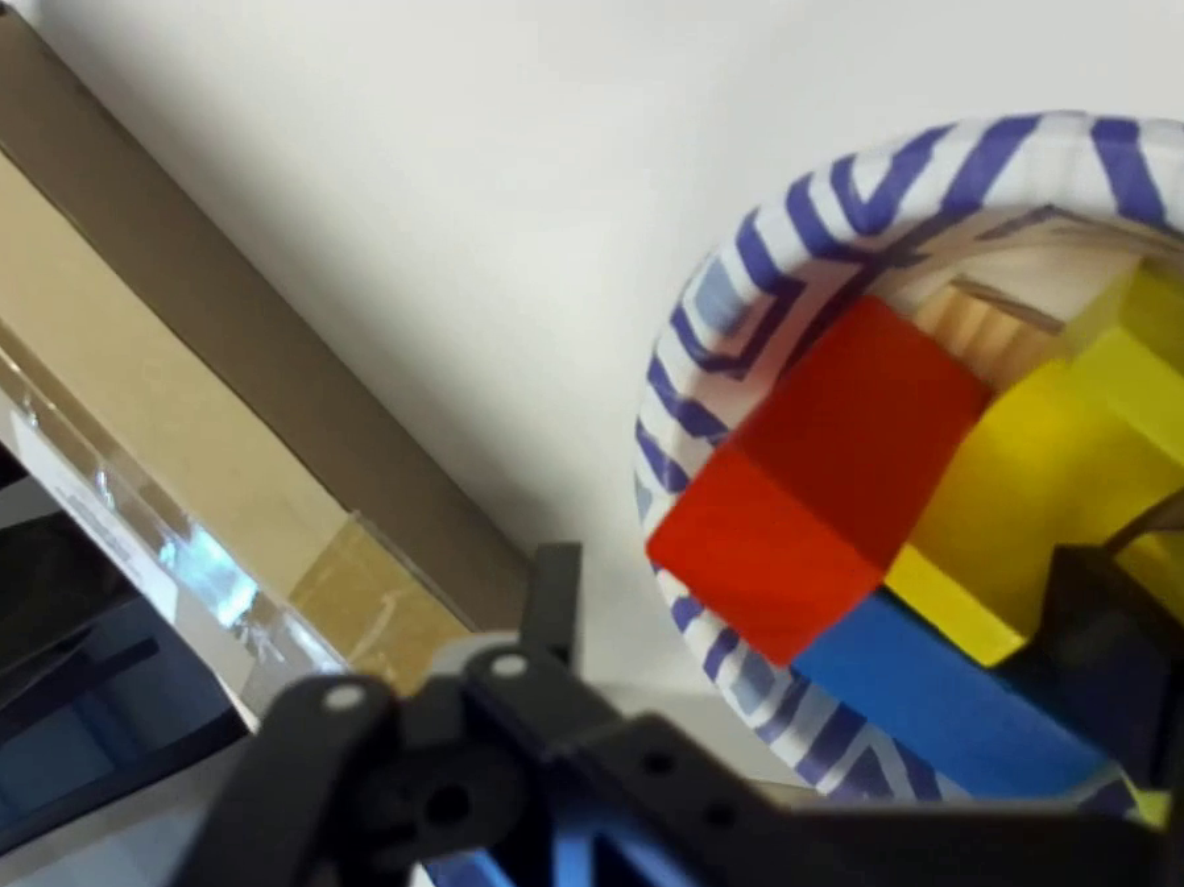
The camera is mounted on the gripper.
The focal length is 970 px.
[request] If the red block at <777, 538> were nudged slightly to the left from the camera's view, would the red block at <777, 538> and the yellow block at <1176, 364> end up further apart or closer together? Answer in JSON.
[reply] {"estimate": "further apart"}
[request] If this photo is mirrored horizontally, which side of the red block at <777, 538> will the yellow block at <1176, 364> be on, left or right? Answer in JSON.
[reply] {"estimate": "left"}
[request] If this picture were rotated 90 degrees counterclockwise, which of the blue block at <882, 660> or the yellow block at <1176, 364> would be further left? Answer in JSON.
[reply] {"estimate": "the yellow block"}
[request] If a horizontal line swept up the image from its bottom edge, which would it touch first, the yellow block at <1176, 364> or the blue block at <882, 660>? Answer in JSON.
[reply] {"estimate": "the blue block"}
